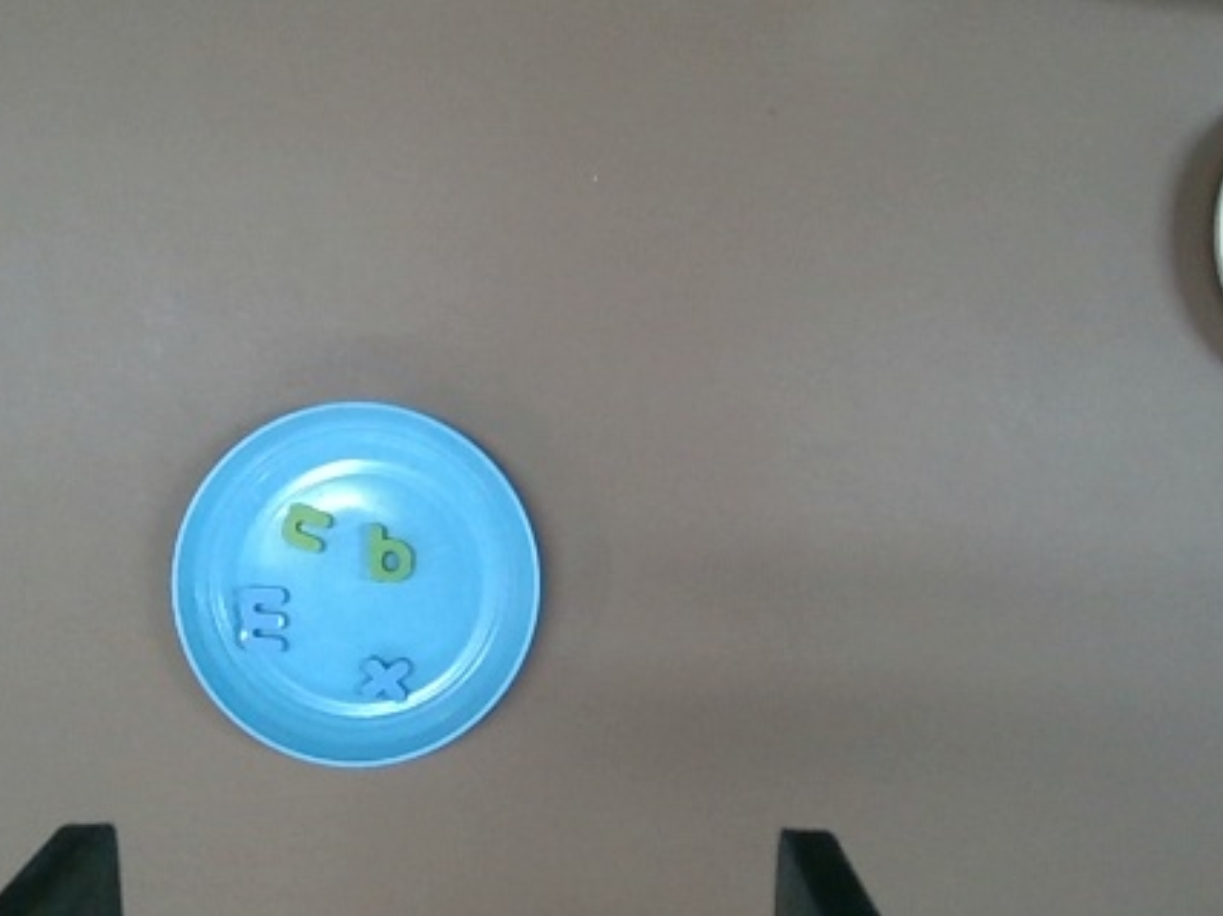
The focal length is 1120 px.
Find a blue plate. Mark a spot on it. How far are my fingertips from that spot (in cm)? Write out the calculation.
Where the fingertips would meet: pixel (447, 892), depth ≈ 16.4 cm
Blue plate: pixel (449, 521), depth ≈ 62.8 cm
Ahead = object depth − fingertip depth = 62.8 − 16.4 = 46.4 cm
Right of the fingertips ≈ -2.8 cm
Down from the fingertips ≈ -3.4 cm
Distance = √(ahead² + right² + down²) = √(46.4² + (-2.8)² + (-3.4)²) = 46.6 cm
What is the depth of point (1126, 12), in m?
0.651
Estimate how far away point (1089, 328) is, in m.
0.652
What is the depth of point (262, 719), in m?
0.613
